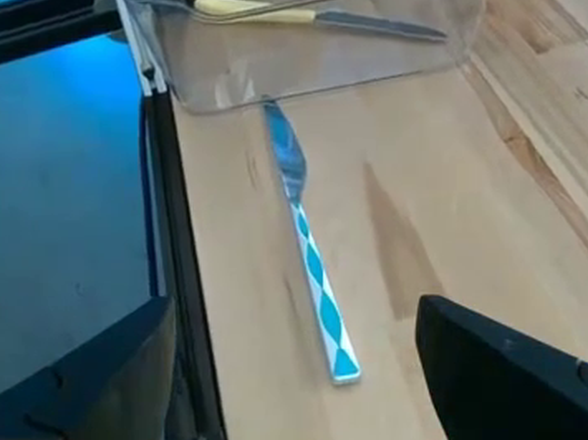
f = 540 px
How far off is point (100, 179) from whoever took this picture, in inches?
59.5 in
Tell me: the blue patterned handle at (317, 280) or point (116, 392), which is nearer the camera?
point (116, 392)
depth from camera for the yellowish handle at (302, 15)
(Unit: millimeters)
458 mm
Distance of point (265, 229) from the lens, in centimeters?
34.5 cm
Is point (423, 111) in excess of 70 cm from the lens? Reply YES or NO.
NO
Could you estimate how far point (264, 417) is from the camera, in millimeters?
275 mm
